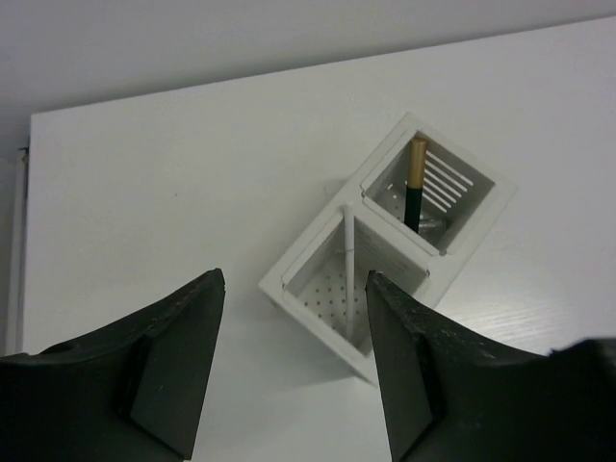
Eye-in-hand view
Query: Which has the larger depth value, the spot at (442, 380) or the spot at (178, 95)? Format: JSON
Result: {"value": "spot at (178, 95)"}
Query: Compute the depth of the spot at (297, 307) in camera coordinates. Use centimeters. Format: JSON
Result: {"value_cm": 26.2}
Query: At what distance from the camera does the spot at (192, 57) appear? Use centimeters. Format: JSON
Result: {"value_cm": 44.8}
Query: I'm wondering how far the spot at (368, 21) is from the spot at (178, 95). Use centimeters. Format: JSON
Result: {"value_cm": 25.0}
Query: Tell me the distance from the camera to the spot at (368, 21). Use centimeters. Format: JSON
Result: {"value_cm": 44.9}
